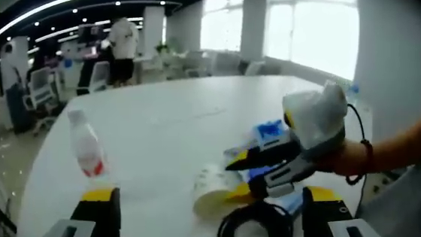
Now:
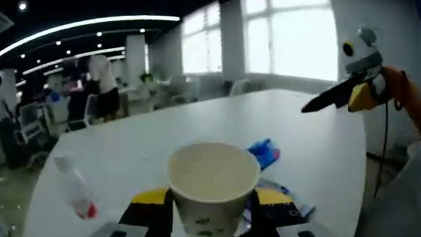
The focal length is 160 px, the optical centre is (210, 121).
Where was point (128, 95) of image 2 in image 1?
[142, 65]
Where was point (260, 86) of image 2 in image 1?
[276, 71]
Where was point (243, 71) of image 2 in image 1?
[261, 53]
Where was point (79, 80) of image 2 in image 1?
[93, 47]
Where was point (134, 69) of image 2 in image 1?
[151, 40]
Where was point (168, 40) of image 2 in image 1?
[187, 14]
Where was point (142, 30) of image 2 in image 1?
[162, 2]
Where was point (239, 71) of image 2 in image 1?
[257, 53]
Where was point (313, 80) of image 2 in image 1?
[329, 74]
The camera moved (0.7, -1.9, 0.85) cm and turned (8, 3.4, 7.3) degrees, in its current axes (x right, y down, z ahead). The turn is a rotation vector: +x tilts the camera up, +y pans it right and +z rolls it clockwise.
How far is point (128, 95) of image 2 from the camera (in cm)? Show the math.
Match in image 1: (142, 65)
Lens distortion: too large to triangulate
Depth ≈ 261.5 cm
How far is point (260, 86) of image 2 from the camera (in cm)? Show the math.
Match in image 1: (276, 71)
Lens distortion: too large to triangulate
Depth ≈ 270.9 cm
